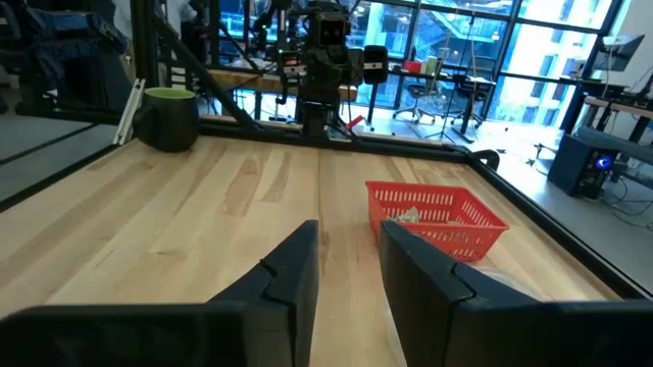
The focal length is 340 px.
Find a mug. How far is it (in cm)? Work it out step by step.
Pixel: (166, 116)
Endpoints: (165, 88), (165, 151)
Size in pixels = 151 - 88 = 63 px
Real size ~ 11.4 cm
Distance = focal length * real size / size in pixels = 340 * 11.4 / 63 = 61.5 cm
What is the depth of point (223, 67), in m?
1.811
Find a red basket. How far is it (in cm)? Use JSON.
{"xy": [461, 227], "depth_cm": 37.2}
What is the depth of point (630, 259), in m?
1.963
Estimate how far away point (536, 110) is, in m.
3.979
